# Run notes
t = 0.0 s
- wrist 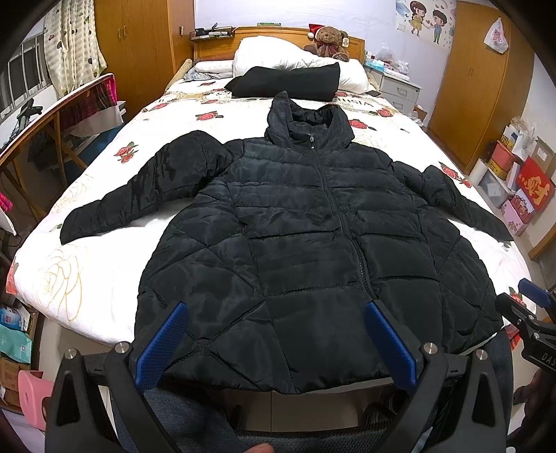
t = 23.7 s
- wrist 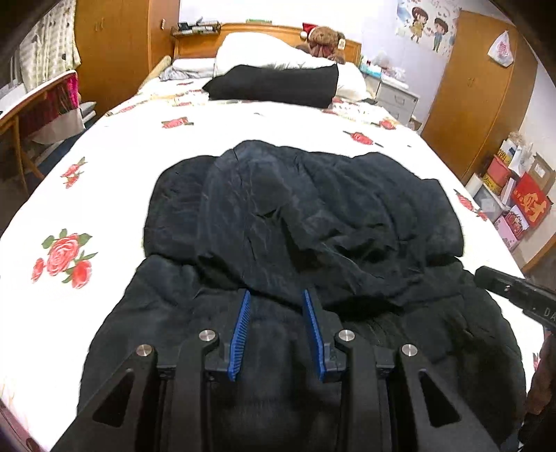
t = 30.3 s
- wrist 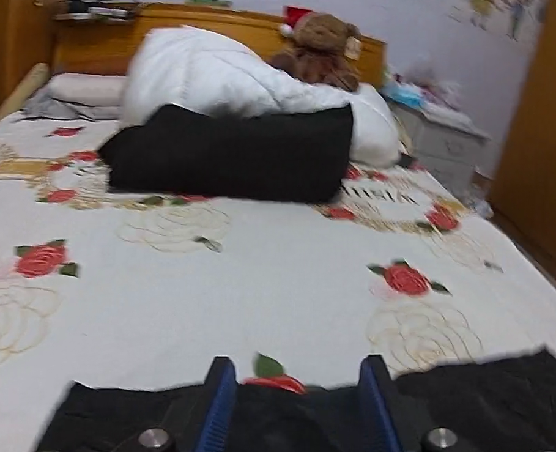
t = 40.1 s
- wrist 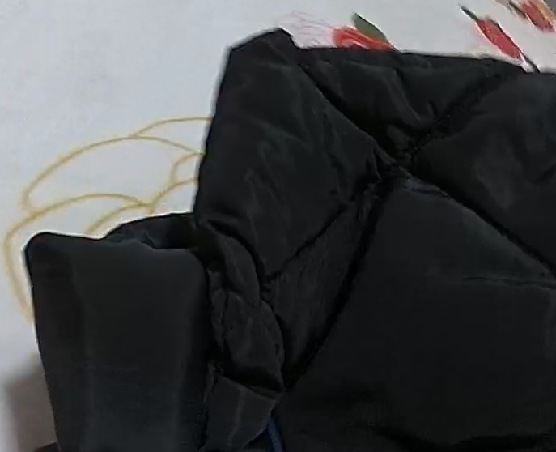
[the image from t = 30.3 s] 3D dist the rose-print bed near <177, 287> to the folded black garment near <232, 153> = 35.1 cm
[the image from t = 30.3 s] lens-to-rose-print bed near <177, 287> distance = 48.4 cm
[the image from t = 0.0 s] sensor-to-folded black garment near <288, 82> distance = 80.5 cm
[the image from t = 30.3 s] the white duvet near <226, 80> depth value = 97.3 cm
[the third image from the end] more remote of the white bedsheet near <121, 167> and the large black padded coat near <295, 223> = The white bedsheet
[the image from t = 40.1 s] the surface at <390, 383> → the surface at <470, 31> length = 55.7 cm
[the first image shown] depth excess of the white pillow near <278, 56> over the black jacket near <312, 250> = 67.3 cm
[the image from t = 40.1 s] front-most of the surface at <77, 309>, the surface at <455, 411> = The surface at <77, 309>
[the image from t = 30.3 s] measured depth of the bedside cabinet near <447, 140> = 142.3 cm
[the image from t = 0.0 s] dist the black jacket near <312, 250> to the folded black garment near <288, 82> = 93.6 cm
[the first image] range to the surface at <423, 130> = 175.5 cm
